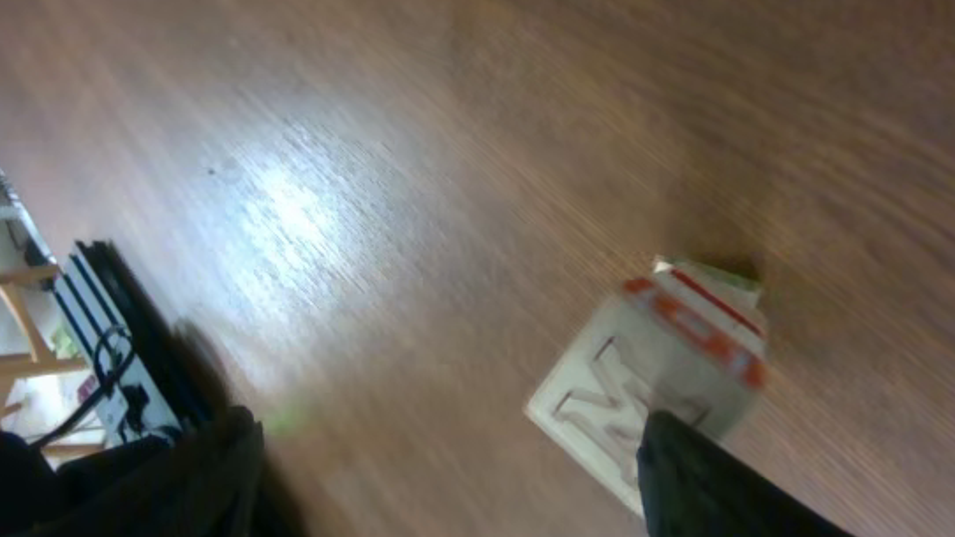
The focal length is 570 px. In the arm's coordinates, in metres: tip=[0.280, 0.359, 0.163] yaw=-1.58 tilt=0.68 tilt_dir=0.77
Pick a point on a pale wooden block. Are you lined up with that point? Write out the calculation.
Pale wooden block: pixel (645, 388)
Where the gripper would land, going straight down: (646, 323)
Gap right in the picture ≈ 0.027 m
Gap up in the picture ≈ 0.006 m, ignoring height (the point only appears below the landing spot because of the viewpoint)
Picture right, in the arm's axes = (cos(yaw), sin(yaw)) = (cos(-1.58), sin(-1.58)) = (-0.009, -1.000)
Picture up, in the arm's axes = (-sin(yaw), cos(yaw)) = (1.000, -0.009)
Move = gap right * picture right + gap up * picture up = 0.027 * (-0.009, -1.000) + 0.006 * (1.000, -0.009) = (0.006, -0.027) m
New position = tip + move = (0.280, 0.359) + (0.006, -0.027) = (0.286, 0.332) m
Distance to move = sqrt(0.006^2 + (-0.027)^2) = 0.028 m
Lined up (within 0.02 m)? 0.028 >= 0.02, so no
